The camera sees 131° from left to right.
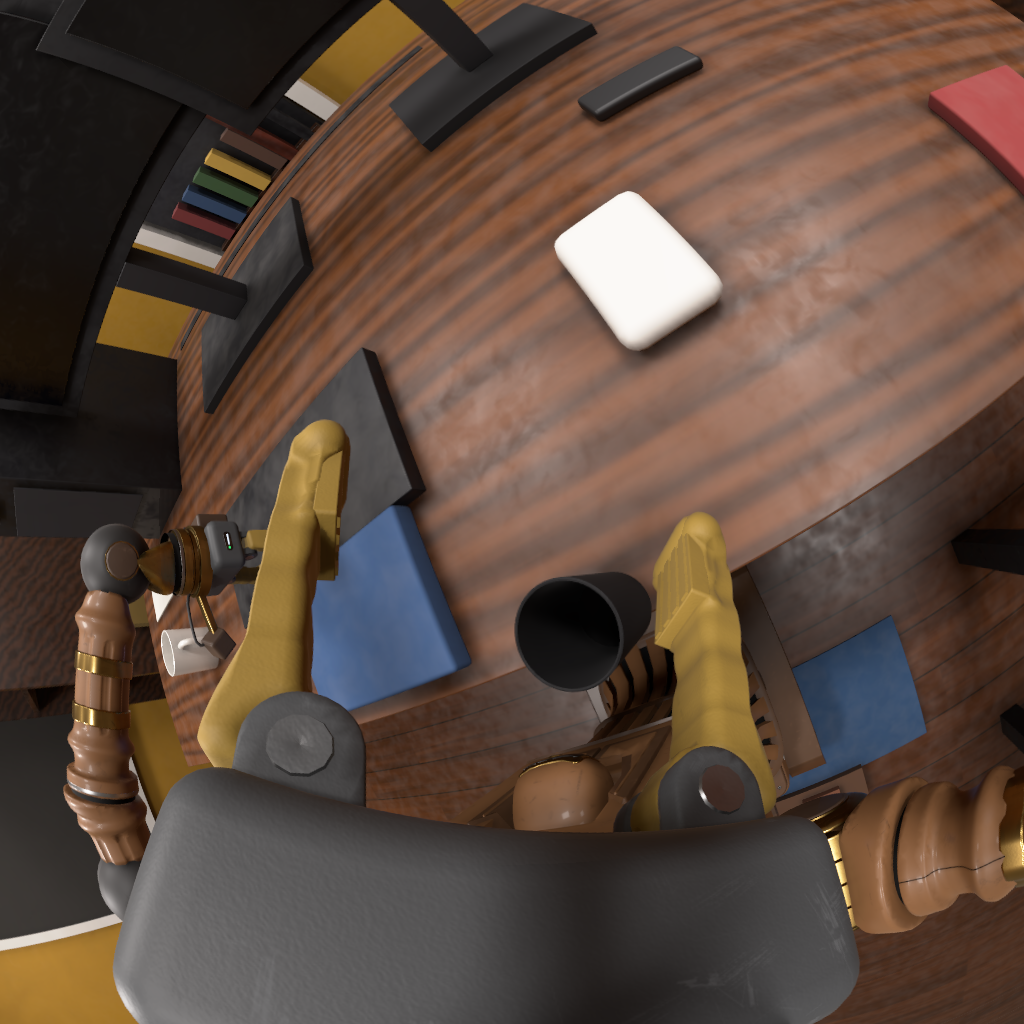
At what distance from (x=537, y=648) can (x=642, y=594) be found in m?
0.080

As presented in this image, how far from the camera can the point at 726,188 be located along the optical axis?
271 mm

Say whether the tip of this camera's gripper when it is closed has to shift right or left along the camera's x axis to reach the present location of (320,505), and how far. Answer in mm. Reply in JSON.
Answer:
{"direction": "left", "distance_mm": 43}

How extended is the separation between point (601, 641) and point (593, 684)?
85 mm

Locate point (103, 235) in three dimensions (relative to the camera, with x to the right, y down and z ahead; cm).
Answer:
(-57.2, -38.7, 35.3)

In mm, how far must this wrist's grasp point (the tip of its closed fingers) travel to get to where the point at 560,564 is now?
213

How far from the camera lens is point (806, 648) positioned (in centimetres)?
86.2

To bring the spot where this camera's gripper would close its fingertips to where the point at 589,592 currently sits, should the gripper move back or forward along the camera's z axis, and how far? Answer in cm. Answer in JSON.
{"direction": "forward", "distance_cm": 18.3}

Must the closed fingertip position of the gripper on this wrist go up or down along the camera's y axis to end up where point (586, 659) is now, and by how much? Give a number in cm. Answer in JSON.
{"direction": "down", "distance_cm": 10.0}

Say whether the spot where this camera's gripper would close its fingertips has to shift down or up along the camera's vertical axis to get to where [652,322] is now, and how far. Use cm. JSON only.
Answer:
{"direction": "up", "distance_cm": 12.8}

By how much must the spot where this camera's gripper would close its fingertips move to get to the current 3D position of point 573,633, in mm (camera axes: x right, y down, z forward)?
(42, 88, 171)

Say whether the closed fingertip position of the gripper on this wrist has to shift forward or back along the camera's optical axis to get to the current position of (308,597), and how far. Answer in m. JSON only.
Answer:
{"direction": "back", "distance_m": 0.060}

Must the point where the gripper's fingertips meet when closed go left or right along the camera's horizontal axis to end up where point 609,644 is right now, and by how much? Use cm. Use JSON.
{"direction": "right", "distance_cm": 6.9}

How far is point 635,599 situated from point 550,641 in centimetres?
6.1

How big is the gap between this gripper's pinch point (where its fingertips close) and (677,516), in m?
0.197

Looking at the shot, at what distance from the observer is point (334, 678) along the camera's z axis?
0.439 metres

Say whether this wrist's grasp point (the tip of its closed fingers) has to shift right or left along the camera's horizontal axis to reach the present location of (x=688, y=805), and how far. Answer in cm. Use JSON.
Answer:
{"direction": "right", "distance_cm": 2.6}

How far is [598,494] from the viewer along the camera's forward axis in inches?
12.88

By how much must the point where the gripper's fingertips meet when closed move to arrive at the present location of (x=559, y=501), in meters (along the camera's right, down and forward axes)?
(0.036, -0.006, 0.207)

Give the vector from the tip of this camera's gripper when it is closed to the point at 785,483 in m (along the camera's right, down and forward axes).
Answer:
(0.180, -0.016, 0.123)
